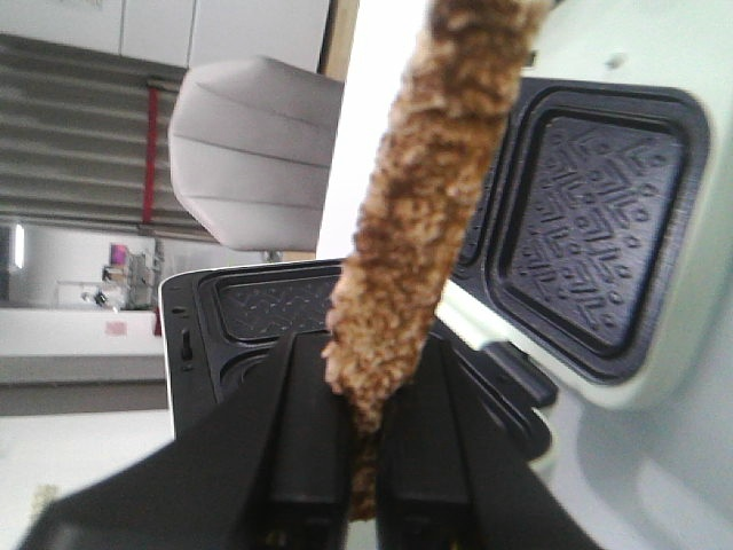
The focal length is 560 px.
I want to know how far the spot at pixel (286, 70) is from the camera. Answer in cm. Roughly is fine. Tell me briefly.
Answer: I'd say 130 cm.
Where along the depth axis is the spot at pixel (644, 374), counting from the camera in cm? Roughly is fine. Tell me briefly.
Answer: Maybe 25 cm.
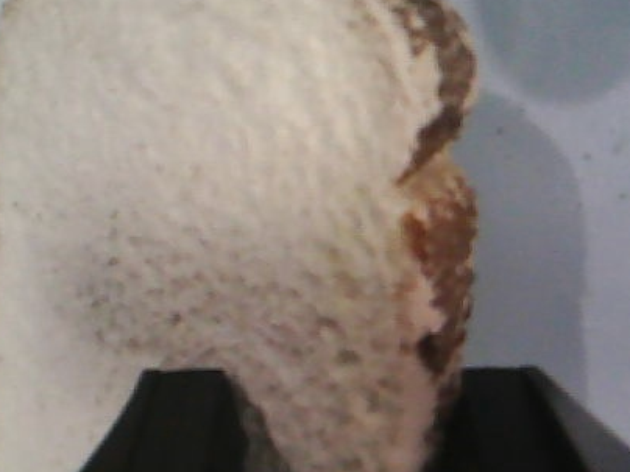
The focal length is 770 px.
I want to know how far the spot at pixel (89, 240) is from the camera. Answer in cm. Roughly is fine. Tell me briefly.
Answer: I'd say 14 cm.
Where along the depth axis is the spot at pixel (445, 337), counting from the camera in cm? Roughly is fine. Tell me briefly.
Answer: Maybe 10 cm.
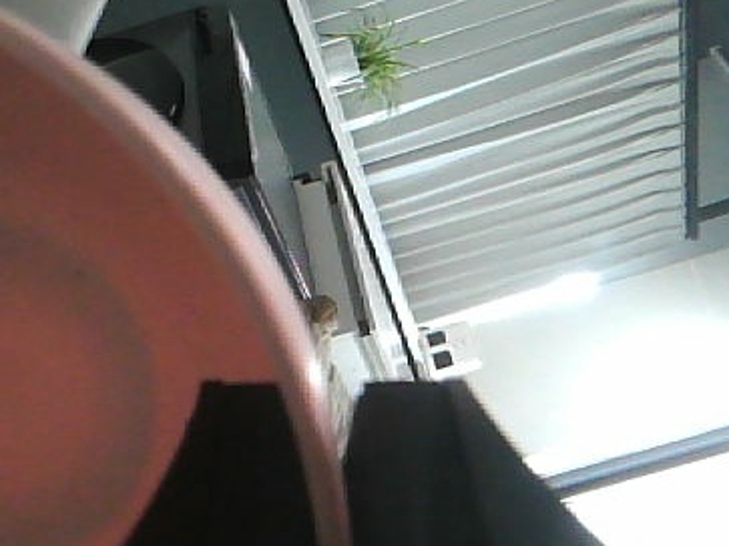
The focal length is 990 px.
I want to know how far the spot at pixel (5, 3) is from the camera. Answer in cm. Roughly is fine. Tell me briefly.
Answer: I'd say 100 cm.
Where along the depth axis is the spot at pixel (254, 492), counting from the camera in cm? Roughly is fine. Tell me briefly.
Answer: Maybe 10 cm.
